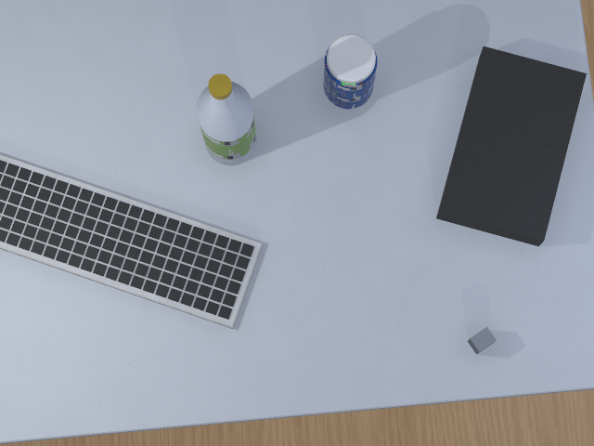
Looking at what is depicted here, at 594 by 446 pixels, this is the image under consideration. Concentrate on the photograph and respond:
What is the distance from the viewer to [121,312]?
2.213 meters

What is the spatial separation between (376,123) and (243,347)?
382mm

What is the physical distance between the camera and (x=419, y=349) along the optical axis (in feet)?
7.222

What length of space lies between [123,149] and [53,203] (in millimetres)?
130

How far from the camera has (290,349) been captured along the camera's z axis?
7.225 feet

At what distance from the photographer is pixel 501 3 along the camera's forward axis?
229.4 cm

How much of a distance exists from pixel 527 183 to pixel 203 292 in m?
0.486

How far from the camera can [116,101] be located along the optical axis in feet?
7.446

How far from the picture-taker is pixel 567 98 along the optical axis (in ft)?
7.261

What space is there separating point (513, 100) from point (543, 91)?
1.77 inches

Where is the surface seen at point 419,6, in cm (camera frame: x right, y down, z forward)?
(18.3, -32.1, 229.4)

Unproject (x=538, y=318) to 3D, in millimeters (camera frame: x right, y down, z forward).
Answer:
(346, 136, 2209)

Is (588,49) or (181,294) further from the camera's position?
(588,49)

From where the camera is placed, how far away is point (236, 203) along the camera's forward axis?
7.352 ft

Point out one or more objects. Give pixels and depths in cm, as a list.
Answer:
- keyboard [124,242]: 221.7 cm
- jar [349,71]: 212.4 cm

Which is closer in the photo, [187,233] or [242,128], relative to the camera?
[242,128]

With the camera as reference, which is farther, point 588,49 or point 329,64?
point 588,49

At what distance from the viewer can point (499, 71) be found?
2221 mm
